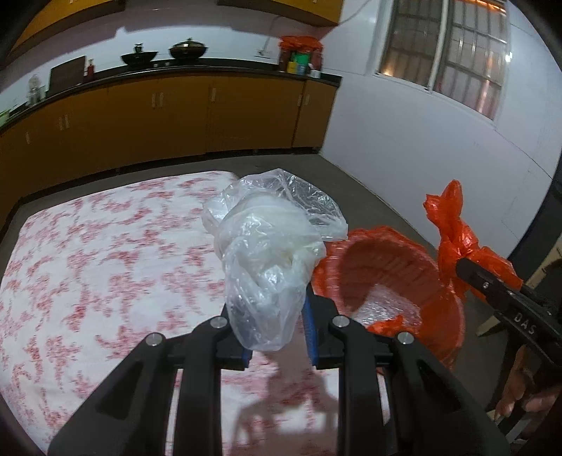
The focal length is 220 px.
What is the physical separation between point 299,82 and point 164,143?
1.197 meters

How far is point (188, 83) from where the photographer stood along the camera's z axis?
3.756ft

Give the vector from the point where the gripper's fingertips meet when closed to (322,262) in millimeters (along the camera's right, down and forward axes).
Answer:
(65, 14, 187)

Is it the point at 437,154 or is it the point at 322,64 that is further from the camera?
the point at 322,64

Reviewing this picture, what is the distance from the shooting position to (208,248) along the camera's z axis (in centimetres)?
29.6

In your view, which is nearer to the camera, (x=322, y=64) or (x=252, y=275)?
(x=252, y=275)

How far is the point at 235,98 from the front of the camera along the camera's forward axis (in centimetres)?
139.2

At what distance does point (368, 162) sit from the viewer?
1653mm

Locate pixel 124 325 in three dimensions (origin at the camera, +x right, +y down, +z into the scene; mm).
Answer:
(-178, 109, 180)

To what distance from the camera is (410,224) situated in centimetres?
143.2

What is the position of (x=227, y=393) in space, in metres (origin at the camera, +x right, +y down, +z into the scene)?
(-0.050, 0.156, 0.158)

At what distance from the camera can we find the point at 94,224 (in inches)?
10.98

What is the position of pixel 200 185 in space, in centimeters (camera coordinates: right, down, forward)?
(-16.2, -8.9, 41.4)

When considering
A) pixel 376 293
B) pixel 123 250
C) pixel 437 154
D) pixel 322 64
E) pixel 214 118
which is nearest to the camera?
pixel 123 250

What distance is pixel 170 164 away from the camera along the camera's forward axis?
1.500 meters

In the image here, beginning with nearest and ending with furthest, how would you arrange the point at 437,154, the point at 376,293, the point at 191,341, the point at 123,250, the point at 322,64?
the point at 191,341 → the point at 123,250 → the point at 376,293 → the point at 437,154 → the point at 322,64

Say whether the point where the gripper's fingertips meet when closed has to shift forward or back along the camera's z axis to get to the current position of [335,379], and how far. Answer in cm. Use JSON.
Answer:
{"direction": "forward", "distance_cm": 5.1}

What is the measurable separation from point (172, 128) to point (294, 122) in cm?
104.7

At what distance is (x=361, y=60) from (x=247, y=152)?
4.456 feet

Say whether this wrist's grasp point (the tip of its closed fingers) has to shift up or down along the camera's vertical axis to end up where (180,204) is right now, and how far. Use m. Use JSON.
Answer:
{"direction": "up", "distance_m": 0.079}

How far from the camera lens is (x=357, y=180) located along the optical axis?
180.6 cm

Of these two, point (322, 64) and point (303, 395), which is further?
point (322, 64)

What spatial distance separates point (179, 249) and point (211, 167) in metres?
1.409

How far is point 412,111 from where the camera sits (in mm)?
1166

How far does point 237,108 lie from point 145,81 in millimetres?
756

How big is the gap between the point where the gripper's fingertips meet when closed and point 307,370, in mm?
129

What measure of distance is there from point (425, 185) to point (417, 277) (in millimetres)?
1213
